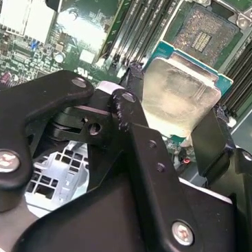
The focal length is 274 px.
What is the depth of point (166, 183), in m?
0.074
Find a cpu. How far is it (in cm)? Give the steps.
Location: (178, 94)
Opposite edges: (144, 76), (207, 112)
Size in the image = √((207 - 144)² + (112 - 76)²) = 73 px
Physical size ≈ 4.0 cm
Distance from the camera = focal length × physical size / size in the image = 274 × 4.0 / 73 = 15.0 cm
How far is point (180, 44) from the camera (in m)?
0.269
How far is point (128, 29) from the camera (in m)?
0.261
